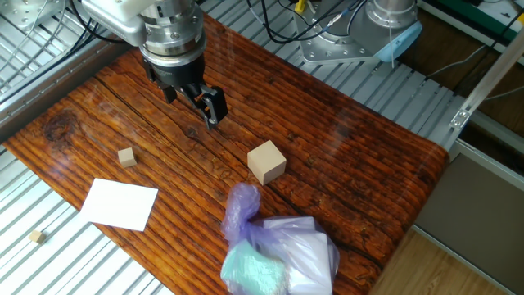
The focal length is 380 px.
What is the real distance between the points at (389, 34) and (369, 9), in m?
0.070
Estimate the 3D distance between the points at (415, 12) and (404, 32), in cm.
4.6
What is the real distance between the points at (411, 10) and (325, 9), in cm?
22.4
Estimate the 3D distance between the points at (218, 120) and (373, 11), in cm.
48.0
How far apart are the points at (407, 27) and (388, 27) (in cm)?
4.5
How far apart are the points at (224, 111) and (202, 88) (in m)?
0.054
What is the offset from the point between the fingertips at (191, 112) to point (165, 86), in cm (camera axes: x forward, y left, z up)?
-5.5, 3.1, 3.6
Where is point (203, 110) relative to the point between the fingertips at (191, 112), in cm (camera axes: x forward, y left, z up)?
-6.8, -3.0, -0.3
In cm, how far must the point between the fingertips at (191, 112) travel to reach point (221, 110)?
8.7
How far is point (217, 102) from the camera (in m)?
0.562
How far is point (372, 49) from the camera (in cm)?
90.5
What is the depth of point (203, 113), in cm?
58.9
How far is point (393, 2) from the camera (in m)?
0.779
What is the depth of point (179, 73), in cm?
51.3
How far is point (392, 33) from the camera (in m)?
0.844
